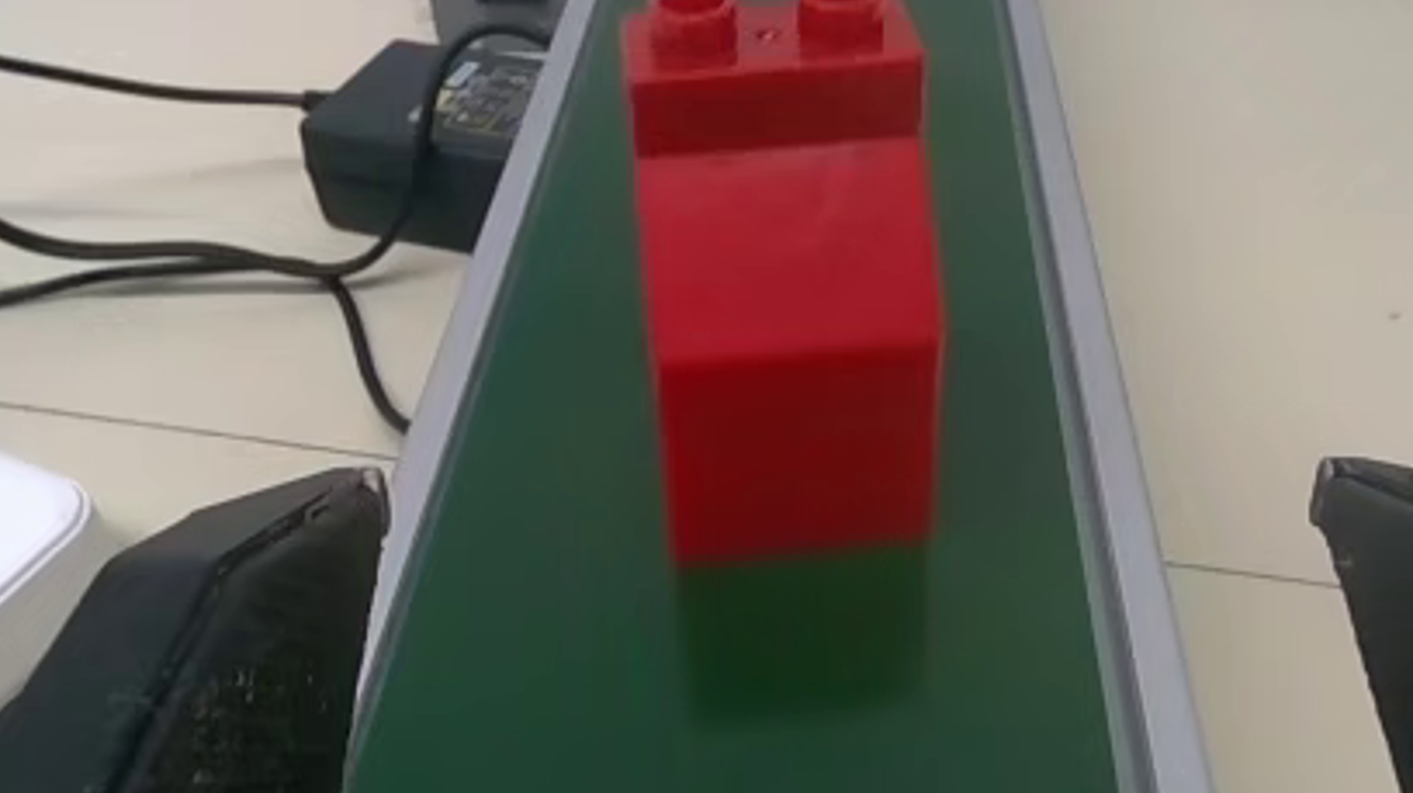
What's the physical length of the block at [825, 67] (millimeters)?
33
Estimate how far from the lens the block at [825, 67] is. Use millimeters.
153
